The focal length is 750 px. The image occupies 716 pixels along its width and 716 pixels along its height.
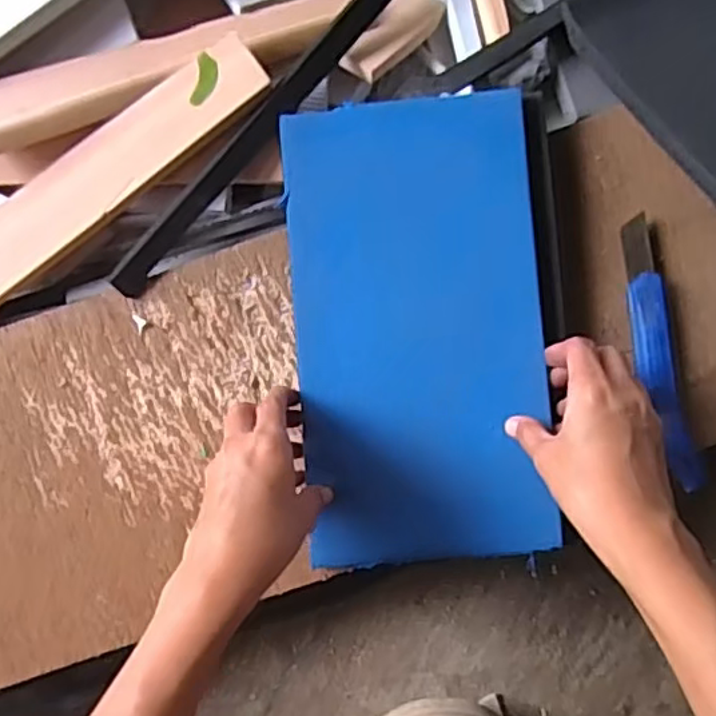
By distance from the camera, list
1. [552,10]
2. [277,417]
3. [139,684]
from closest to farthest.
[139,684], [277,417], [552,10]

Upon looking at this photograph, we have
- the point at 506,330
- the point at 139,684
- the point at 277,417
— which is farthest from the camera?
the point at 506,330

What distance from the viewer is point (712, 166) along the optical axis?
0.454 metres

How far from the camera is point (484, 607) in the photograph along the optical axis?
532 mm

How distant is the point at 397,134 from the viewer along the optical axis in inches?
19.01

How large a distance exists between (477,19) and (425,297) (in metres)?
0.203

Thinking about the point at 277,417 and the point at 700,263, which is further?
the point at 700,263

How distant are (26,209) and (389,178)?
0.246m

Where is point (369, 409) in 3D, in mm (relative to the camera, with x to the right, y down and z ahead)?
(7, 32, 458)

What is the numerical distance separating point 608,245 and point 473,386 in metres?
0.132

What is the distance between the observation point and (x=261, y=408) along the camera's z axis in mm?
432

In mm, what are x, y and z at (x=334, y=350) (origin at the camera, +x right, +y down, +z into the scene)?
(-15, -4, 465)

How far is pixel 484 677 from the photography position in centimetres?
52.4

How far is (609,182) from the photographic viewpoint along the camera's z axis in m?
0.500

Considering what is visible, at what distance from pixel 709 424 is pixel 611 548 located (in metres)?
0.176

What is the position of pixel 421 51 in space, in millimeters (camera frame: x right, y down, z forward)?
(45, -217, 548)

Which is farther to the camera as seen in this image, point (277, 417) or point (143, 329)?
point (143, 329)

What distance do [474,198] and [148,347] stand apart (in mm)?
231

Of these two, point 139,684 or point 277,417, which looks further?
point 277,417

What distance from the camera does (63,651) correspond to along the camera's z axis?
0.472 meters

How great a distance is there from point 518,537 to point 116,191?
338mm

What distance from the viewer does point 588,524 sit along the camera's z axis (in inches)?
14.30

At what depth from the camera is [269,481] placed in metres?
0.382
